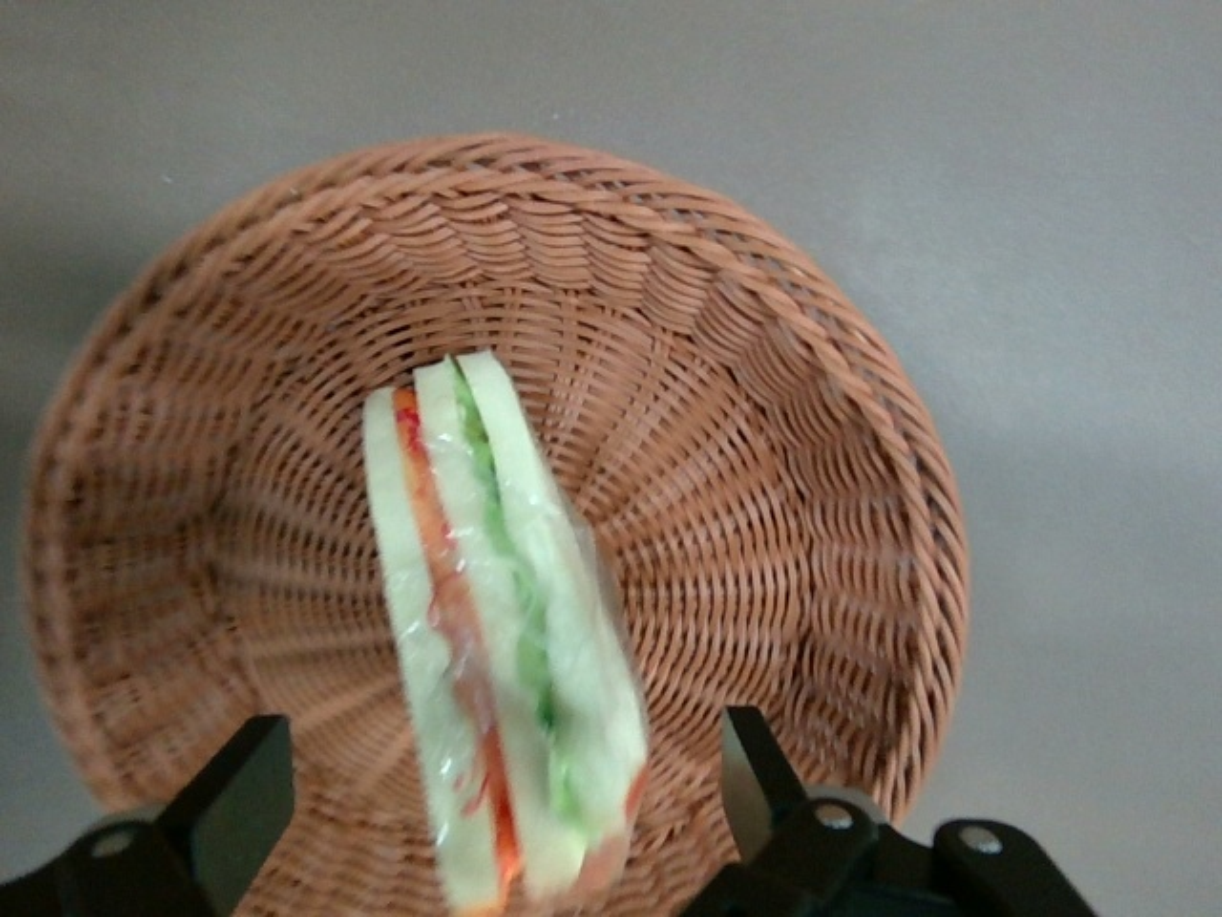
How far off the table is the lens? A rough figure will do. 27 cm.
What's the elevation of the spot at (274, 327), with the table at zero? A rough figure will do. 3 cm.
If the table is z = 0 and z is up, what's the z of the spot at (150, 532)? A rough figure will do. 3 cm.
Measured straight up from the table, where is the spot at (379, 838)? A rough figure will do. 2 cm.
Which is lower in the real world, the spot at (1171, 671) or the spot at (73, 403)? The spot at (1171, 671).
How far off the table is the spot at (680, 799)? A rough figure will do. 2 cm.
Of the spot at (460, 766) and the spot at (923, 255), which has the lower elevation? The spot at (923, 255).
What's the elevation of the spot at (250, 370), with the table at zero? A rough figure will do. 2 cm.
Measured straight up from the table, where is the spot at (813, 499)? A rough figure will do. 2 cm.
